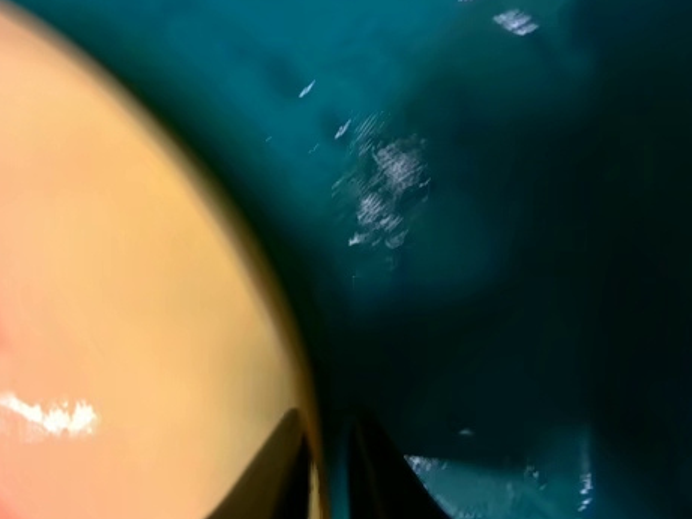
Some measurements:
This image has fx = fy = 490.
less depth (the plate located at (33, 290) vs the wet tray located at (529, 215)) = The wet tray
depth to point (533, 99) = 76 millimetres
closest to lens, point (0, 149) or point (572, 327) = Point (572, 327)
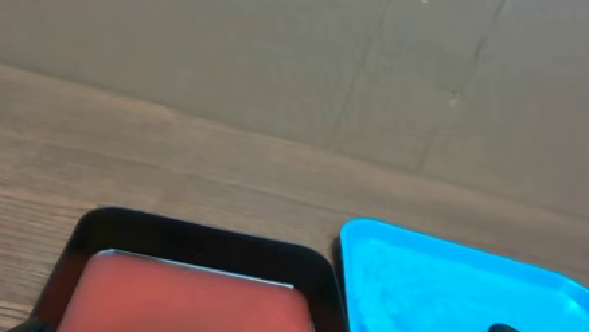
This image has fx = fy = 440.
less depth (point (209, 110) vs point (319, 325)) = Point (319, 325)
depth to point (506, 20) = 546 millimetres
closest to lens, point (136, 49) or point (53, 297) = Point (53, 297)
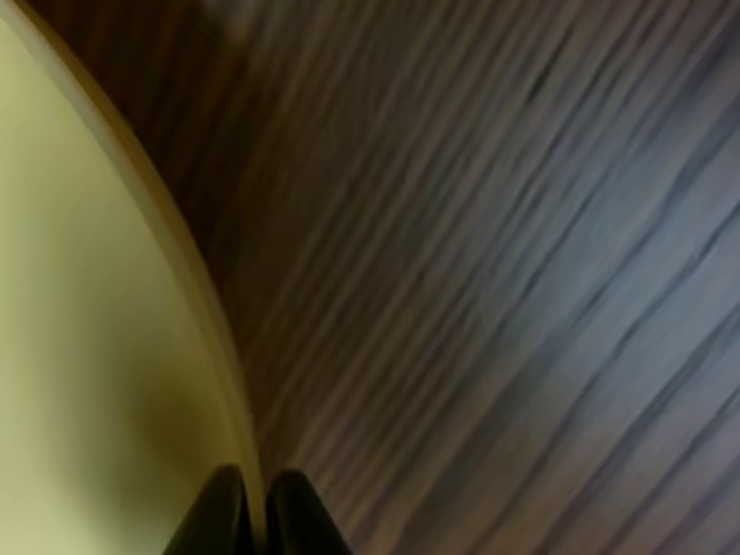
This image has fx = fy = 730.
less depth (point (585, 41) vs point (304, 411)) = Point (585, 41)
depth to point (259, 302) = 116 millimetres
